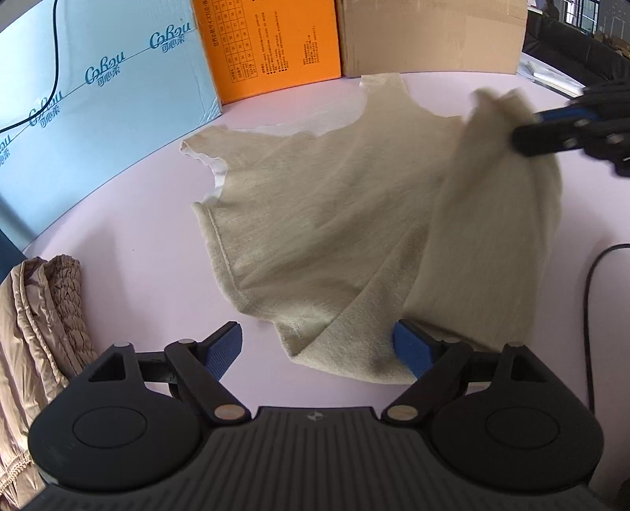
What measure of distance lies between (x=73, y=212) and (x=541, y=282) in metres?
0.50

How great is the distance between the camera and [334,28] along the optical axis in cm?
34.0

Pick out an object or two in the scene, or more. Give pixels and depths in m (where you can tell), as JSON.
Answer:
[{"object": "pale pink tabletop", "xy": [130, 244], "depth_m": 0.234}, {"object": "orange printed box", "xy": [272, 43], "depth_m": 0.341}, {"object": "folded tan quilted garment", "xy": [36, 326]}]

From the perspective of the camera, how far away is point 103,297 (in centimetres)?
20.1

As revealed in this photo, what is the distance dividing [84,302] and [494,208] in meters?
0.32

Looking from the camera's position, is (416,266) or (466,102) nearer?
(416,266)

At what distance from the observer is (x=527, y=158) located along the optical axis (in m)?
0.13

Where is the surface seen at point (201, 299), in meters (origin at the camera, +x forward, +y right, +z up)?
(0.190, -0.078, -0.028)

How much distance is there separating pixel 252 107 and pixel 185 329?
0.33m

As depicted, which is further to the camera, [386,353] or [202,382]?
[386,353]

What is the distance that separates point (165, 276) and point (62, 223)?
9.45 inches

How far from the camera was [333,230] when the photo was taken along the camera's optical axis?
0.20m

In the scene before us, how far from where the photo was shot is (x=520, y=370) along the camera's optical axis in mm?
75

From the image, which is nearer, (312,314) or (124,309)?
(312,314)

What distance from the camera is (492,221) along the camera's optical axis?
0.14 metres

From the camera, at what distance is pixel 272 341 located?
0.16 metres

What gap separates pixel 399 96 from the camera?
345mm

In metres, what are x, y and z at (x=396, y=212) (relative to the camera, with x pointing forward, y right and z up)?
(0.209, 0.059, 0.033)
